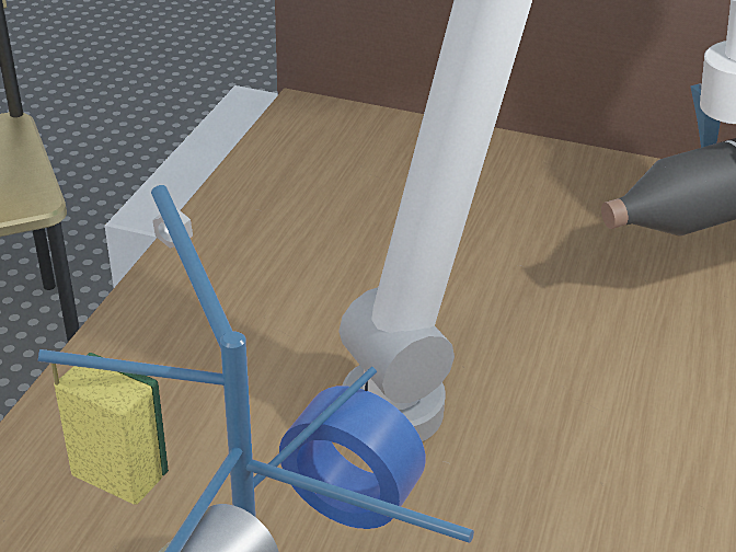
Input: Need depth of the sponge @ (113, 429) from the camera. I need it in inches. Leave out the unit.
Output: 28.9
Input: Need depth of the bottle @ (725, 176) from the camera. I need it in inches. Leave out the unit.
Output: 46.4
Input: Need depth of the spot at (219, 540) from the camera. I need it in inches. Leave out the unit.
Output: 26.8
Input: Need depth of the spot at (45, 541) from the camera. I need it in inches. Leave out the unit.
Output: 40.0
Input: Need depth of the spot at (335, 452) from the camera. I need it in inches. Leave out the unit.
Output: 37.1
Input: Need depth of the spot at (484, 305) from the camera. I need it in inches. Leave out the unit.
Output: 51.3
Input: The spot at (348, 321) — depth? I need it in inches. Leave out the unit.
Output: 43.1
